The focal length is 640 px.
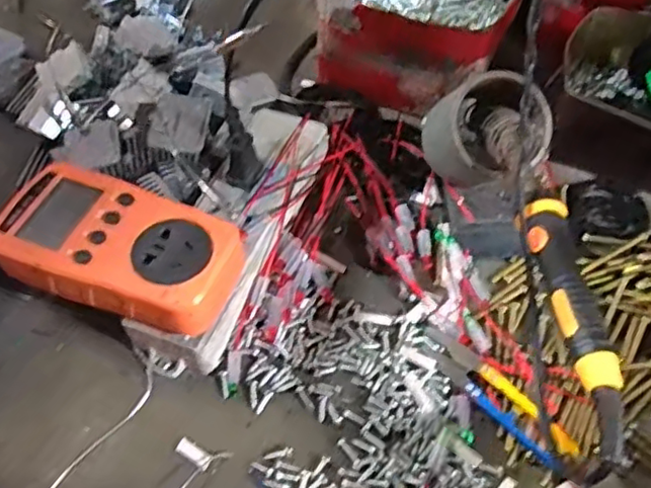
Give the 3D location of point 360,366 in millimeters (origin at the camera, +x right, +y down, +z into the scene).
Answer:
(20, 70, 364)

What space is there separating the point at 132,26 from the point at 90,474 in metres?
0.312

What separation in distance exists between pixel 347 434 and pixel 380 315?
7.6cm

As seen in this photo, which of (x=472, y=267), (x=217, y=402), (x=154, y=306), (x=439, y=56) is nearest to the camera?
(x=154, y=306)

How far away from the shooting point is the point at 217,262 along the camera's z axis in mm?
325

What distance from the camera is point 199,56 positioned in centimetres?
48.8

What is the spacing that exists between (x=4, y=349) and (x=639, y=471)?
1.170 ft

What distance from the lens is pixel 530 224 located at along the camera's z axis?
0.317 m

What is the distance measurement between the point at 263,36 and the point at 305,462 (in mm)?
364

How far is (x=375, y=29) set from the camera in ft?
1.464

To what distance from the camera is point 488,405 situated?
0.348 metres

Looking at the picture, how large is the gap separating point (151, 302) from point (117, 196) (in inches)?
2.78

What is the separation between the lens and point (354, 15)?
441mm

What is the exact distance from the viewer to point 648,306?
1.234 feet

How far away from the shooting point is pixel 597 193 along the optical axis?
1.452 ft

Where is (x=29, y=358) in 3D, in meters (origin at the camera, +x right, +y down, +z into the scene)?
(-0.168, 0.065, 0.363)

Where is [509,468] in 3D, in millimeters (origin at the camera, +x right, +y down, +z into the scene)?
(97, 118, 334)

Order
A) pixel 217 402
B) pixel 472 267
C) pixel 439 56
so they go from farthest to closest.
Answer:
pixel 439 56 > pixel 472 267 > pixel 217 402

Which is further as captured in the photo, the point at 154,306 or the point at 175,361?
the point at 175,361

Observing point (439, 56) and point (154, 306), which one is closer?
point (154, 306)

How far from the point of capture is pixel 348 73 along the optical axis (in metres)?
0.477

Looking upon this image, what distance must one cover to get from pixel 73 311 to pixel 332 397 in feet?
0.537

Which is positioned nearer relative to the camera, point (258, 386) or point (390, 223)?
point (258, 386)
